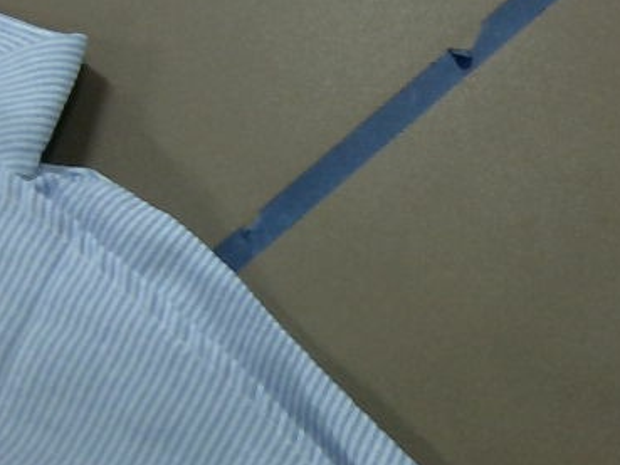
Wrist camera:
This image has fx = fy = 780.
Can you tell how far the surface at x=131, y=266 is from the camera, in inches? Format: JSON

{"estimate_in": 8.1}

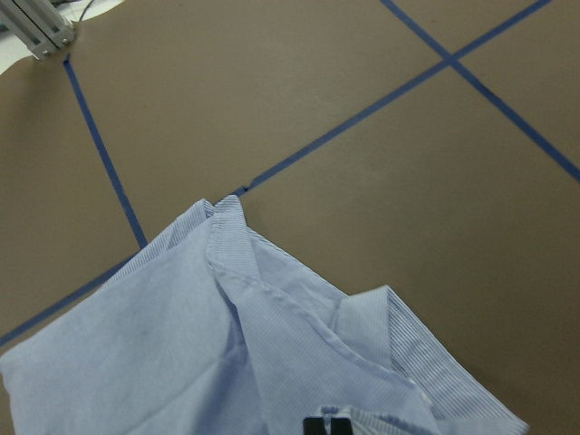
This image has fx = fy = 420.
Can you tell how far the surface at x=356, y=395 is from the camera, in inches? Format: JSON

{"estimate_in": 12.6}

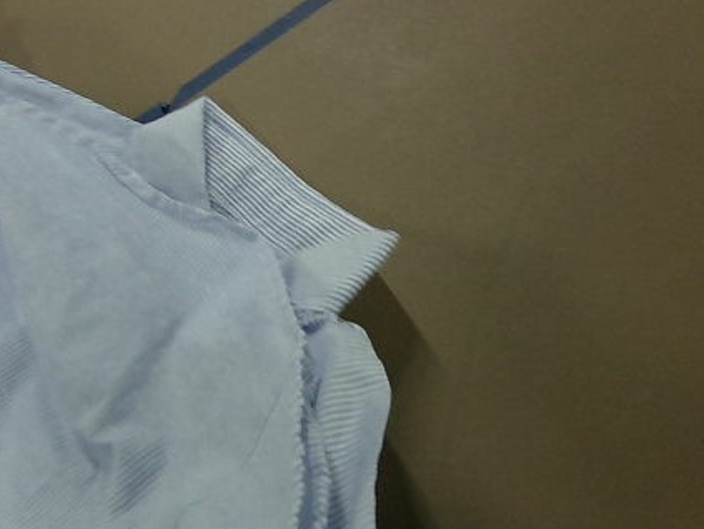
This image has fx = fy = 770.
Can you tell how far the surface at x=681, y=348 is from the camera, in inches? Format: JSON

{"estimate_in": 13.0}

